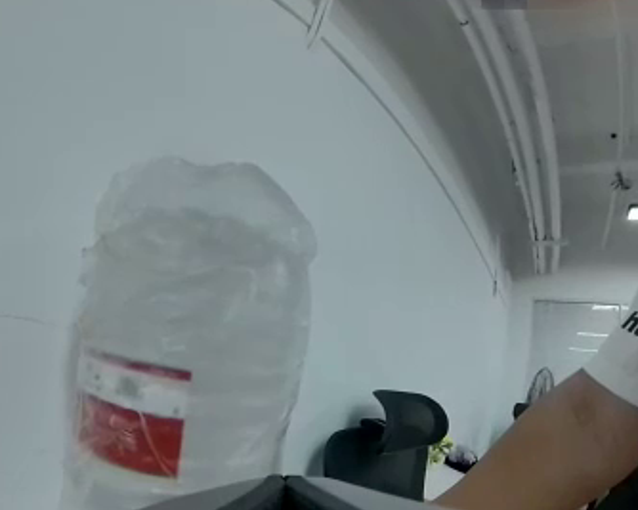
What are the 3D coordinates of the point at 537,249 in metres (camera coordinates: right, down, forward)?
(2.265, -0.176, 2.755)

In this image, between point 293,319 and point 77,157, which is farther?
point 77,157

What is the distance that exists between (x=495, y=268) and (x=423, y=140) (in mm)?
1684

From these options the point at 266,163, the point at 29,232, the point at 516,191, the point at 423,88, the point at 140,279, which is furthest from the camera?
the point at 516,191

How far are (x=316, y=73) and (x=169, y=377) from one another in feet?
2.88

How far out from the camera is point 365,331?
2.690 ft

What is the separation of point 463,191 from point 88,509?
209.0 centimetres

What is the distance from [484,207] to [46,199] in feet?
8.56

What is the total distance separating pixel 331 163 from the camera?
79.0cm

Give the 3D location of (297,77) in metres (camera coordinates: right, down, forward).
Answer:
(-0.046, -0.469, 0.743)

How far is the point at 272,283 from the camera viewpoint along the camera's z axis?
243 millimetres

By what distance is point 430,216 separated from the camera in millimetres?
1300

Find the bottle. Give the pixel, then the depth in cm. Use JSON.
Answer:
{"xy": [184, 360], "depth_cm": 19.6}

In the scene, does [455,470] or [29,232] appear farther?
[455,470]

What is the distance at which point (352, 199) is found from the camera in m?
0.84

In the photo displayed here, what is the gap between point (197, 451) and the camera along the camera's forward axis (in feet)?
0.60

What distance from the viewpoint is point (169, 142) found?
1.523 ft

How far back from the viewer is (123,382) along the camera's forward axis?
180 millimetres
